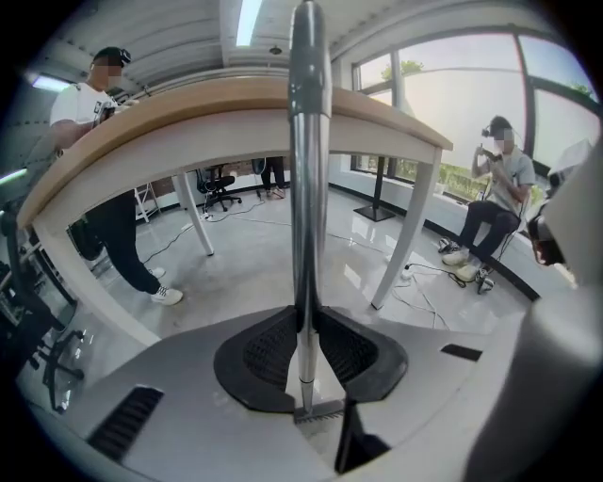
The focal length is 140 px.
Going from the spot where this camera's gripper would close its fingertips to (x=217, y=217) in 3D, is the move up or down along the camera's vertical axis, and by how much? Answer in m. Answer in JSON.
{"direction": "up", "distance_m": 0.364}

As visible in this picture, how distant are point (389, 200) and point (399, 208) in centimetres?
17.2

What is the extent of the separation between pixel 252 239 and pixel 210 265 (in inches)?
16.39

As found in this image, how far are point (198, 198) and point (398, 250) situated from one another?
2788mm

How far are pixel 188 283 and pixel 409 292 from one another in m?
1.400

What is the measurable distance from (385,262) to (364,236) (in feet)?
1.133

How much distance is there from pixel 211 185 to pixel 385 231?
2152 millimetres

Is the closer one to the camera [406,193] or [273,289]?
[273,289]

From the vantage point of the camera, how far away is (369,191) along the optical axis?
1.988m

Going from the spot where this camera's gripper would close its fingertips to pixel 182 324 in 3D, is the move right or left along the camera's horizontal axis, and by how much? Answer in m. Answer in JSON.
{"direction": "left", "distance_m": 0.670}

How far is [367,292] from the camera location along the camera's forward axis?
28.53 inches

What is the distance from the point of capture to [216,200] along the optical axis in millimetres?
2022

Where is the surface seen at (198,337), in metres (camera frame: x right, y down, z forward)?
(-0.515, 0.466, 0.515)

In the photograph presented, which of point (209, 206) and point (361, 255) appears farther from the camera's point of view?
point (209, 206)

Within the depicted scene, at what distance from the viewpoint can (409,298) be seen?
0.648m

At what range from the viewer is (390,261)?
50.0cm

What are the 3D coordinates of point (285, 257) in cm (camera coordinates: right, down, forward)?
(-14.1, 11.5, 101.4)

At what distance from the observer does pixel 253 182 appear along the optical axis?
279.7 cm

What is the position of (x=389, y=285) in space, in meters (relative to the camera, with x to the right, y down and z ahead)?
(0.355, 0.185, 0.529)

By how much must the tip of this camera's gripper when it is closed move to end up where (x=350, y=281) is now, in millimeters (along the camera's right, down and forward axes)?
(260, 181, 693)

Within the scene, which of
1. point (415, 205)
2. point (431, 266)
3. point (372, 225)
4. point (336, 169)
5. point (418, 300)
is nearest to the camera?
point (415, 205)

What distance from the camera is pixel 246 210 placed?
1.821 meters

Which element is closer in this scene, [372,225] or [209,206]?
[372,225]

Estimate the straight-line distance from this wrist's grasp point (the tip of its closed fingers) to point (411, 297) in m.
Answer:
0.837

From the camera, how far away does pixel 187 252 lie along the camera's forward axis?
1078 mm

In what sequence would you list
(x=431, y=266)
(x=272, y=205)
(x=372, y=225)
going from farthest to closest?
(x=272, y=205), (x=372, y=225), (x=431, y=266)

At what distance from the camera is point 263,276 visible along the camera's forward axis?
868mm
